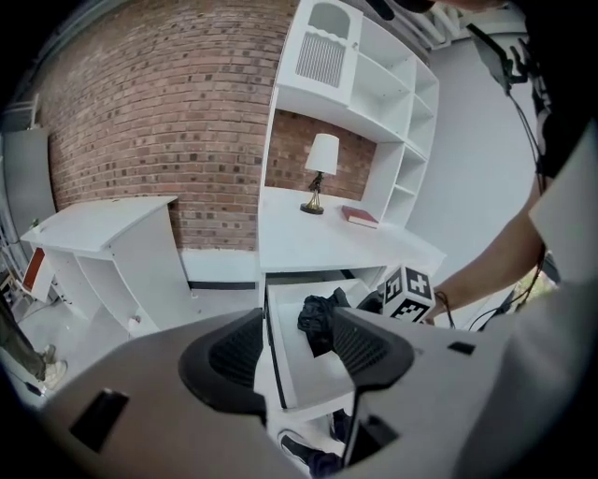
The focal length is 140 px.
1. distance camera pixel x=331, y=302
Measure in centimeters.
The camera is 28.9 cm from pixel x=331, y=302.
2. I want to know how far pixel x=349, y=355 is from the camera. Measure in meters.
Maybe 0.071 m.
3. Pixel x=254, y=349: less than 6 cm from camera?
nope
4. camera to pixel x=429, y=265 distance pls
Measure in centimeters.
Pixel x=429, y=265 sits about 46.7 cm away.
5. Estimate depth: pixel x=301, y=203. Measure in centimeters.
Somewhere near 83.2 cm.
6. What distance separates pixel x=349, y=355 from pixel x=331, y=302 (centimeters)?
roughly 23.1 cm
